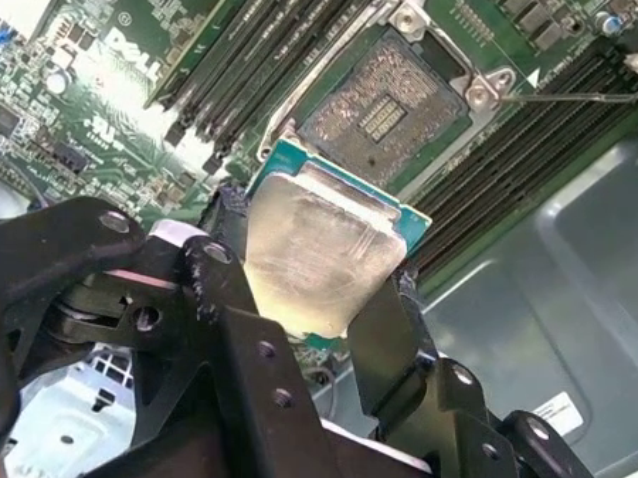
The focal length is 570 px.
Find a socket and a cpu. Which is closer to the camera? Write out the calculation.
Socket: pixel (383, 99), depth: about 24.6 cm
Cpu: pixel (319, 248), depth: about 14.4 cm
Depths: 14.4 < 24.6
Closer: cpu
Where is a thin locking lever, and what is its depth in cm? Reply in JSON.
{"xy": [589, 95], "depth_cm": 24.1}
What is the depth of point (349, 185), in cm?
13.7
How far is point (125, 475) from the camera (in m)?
0.065
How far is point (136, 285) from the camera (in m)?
0.103
